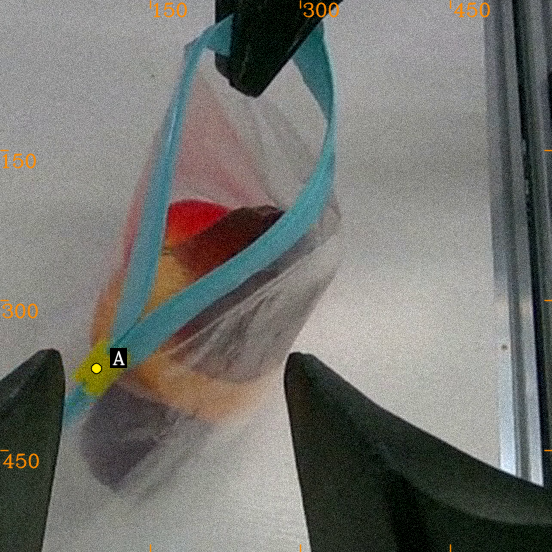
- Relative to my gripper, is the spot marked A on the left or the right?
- Left
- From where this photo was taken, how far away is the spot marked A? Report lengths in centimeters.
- About 18.7 centimetres
